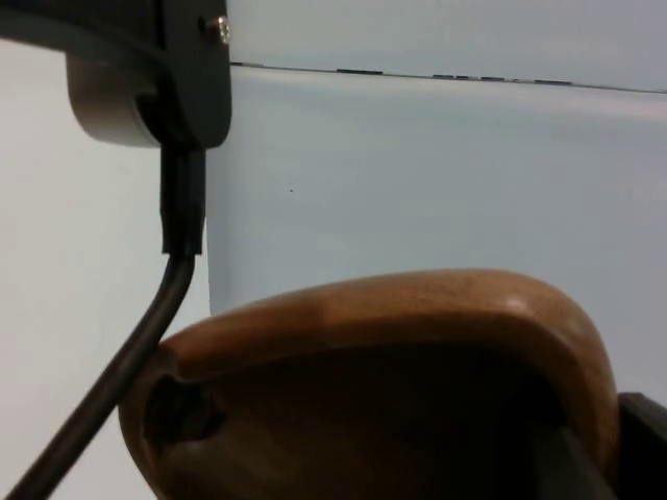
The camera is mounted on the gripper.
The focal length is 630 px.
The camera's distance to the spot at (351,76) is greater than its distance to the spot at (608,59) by 8.8 cm.
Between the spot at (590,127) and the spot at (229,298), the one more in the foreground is the spot at (590,127).
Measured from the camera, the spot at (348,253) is 59.7 cm away.
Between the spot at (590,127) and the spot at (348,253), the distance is 23.3 cm.
